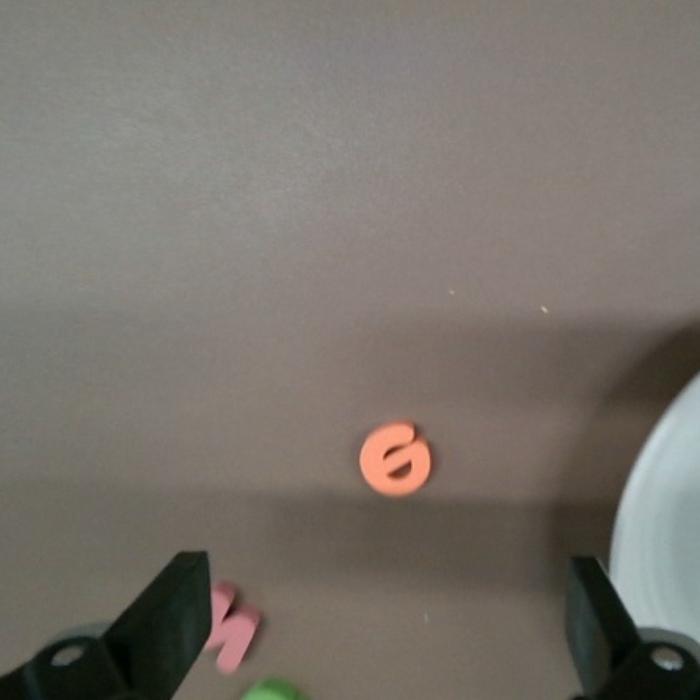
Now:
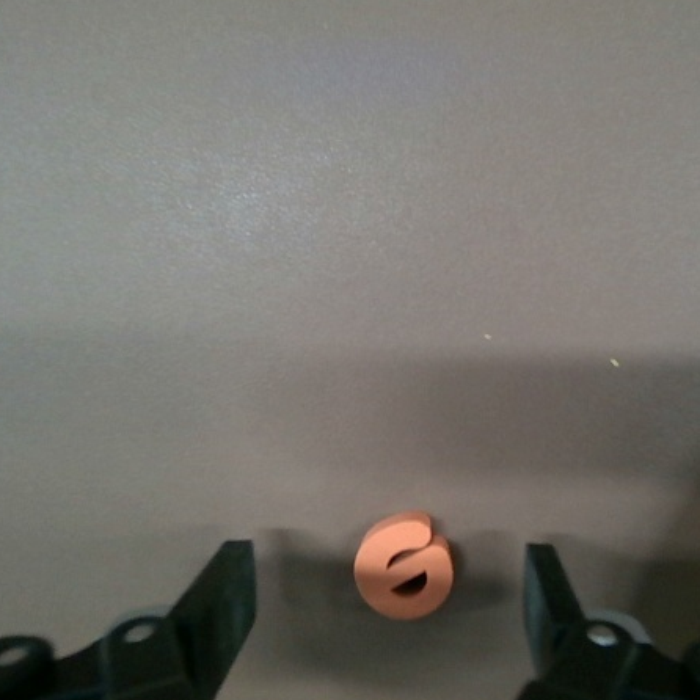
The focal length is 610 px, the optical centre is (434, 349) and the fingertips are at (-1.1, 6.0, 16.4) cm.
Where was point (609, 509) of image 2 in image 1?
[536, 426]
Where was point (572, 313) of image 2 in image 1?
[513, 273]
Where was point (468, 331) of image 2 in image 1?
[437, 289]
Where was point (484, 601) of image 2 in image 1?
[454, 482]
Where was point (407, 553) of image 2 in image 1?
[397, 448]
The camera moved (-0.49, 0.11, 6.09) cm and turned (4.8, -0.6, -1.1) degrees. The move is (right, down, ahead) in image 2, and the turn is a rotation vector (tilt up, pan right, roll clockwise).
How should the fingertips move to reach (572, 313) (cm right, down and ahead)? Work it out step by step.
Match in image 1: (513, 273)
Lens distortion: small
With the camera's turn undone = (513, 273) rotated by (-4.8, 0.6, 1.1) degrees = (520, 326)
Parallax in x = 520 - 572 = -52 px
Pixels from centre = 520 - 434 = 86 px
Depth = (focal length · move right - pixels from centre · move ahead) / parallax = (610 · (-0.49) - 86 · 6.09) / (-52) = (-298.9 - 523.74) / (-52) = -822.64 / (-52) = 15.8 cm
Right of the camera = (x - centre x) · depth / focal length = (572 - 434) · 15.8 / 610 = 3.6 cm
Down from the camera = (y - centre y) · depth / focal length = (313 - 349) · 15.8 / 610 = -0.9 cm
From the fingertips = (right, down, depth) - fingertips = (3.6, -0.9, 15.8) - (-1.1, 6.0, 16.4) = (4.7, -6.9, -0.6) cm
Between the fingers? no
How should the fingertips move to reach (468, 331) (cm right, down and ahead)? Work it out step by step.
Match in image 1: (437, 289)
Lens distortion: small
With the camera's turn undone = (437, 289) rotated by (-4.8, 0.6, 1.1) degrees = (444, 340)
Parallax in x = 444 - 468 = -24 px
Pixels from centre = 444 - 434 = 10 px
Depth = (focal length · move right - pixels from centre · move ahead) / parallax = (610 · (-0.49) - 10 · 6.09) / (-24) = (-298.9 - 60.9) / (-24) = -359.8 / (-24) = 15.0 cm
Right of the camera = (x - centre x) · depth / focal length = (468 - 434) · 15.0 / 610 = 0.8 cm
Down from the camera = (y - centre y) · depth / focal length = (331 - 349) · 15.0 / 610 = -0.4 cm
From the fingertips = (right, down, depth) - fingertips = (0.8, -0.4, 15.0) - (-1.1, 6.0, 16.4) = (1.9, -6.4, -1.4) cm
Between the fingers? no
